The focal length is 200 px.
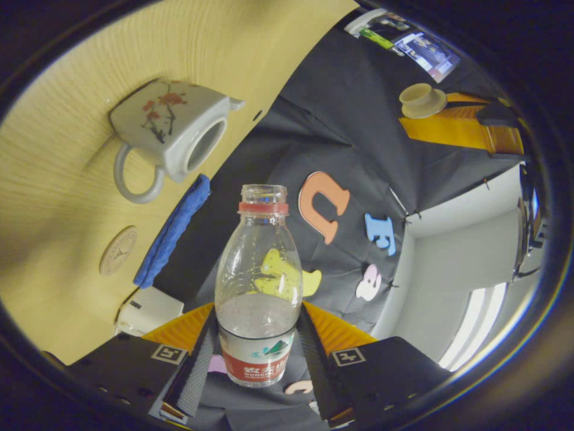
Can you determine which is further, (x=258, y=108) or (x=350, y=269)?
(x=350, y=269)

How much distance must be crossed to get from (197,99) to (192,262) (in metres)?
0.627

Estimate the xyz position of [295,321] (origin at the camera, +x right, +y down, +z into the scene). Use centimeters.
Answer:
(0.8, 7.8, 10.8)

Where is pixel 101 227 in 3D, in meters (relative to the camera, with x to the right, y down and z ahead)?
(-0.190, 0.012, 0.128)

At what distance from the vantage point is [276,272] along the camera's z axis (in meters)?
0.104

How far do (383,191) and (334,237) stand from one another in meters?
0.663

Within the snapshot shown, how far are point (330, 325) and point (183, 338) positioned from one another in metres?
0.087

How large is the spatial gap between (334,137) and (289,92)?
412 millimetres

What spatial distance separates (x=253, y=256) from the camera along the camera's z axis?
0.104m

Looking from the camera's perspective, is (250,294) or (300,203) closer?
(250,294)

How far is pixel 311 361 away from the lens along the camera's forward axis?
7.6 centimetres

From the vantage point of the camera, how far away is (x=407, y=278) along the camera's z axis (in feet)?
6.999

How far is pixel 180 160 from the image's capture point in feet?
0.301

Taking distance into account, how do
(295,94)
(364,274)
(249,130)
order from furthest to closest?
(364,274)
(295,94)
(249,130)

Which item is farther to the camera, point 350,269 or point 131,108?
point 350,269

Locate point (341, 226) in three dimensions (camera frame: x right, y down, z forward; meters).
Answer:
(0.294, 0.065, 0.996)

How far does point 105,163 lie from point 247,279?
0.470 ft

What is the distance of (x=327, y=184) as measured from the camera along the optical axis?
0.993 metres

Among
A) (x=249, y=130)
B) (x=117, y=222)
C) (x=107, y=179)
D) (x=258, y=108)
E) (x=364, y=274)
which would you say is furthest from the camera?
(x=364, y=274)

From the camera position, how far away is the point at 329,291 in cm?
86.1

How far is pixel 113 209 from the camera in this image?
0.139 m

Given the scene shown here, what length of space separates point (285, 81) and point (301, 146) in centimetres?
45.8

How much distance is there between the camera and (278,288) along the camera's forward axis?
0.102 meters
